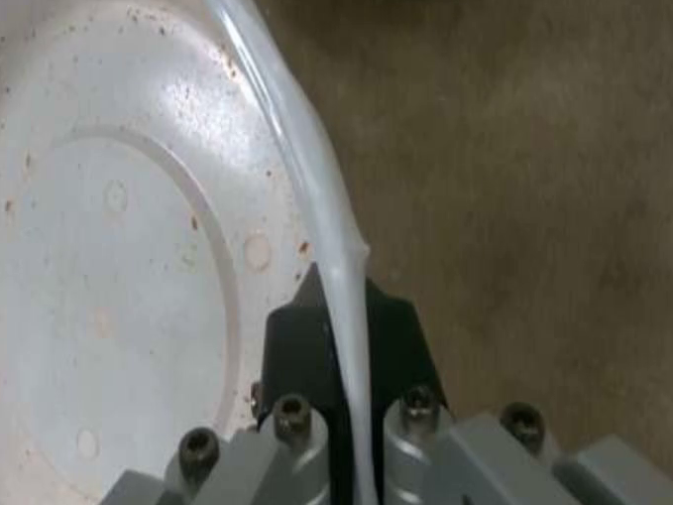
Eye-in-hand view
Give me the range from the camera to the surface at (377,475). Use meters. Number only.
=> 0.099
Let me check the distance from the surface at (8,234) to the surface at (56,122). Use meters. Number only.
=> 0.043
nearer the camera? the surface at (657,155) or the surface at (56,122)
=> surface at (56,122)
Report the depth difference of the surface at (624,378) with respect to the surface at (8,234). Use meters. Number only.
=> 0.531
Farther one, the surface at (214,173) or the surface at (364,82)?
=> surface at (364,82)
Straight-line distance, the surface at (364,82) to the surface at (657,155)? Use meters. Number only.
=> 0.391
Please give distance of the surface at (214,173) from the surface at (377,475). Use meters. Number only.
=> 0.109
